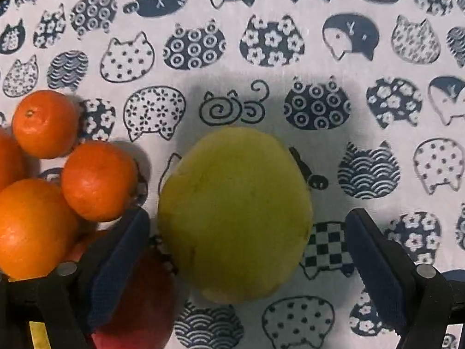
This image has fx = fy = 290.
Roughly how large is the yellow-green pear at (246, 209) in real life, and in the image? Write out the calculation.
Physical size: about 6.5 cm
Edge pixels: (169, 255), (303, 176)
Apparent size = sqrt((303 - 169)^2 + (255 - 176)^2) = 156 px
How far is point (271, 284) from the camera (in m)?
0.10
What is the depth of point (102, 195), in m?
0.13
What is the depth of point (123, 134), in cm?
17.2
